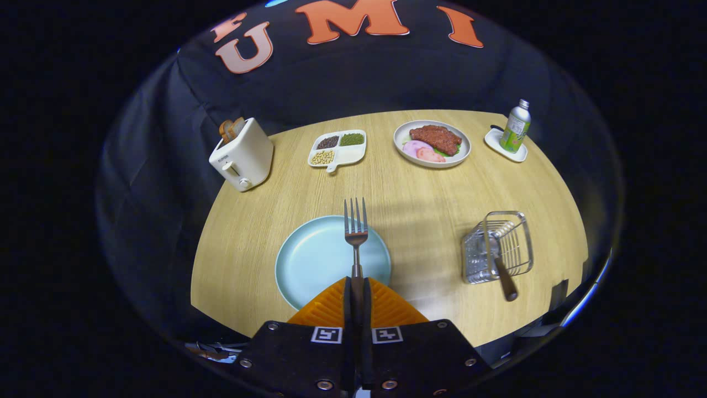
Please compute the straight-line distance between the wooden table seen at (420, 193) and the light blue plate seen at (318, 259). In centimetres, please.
24.6

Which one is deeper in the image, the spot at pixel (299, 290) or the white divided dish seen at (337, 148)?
white divided dish seen at (337, 148)

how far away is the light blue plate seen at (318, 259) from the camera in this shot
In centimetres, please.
30.1

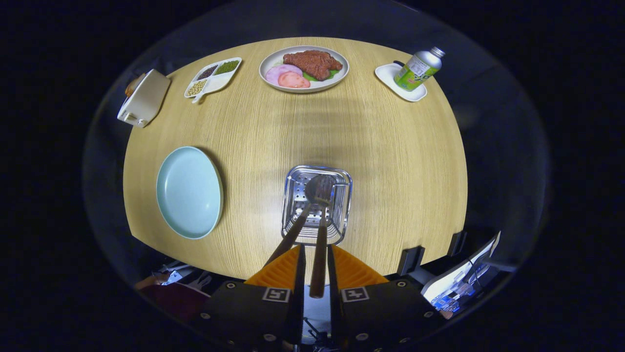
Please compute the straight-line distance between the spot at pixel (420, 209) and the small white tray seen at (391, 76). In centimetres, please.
37.8

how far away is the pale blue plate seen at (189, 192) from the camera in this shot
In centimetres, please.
25.6

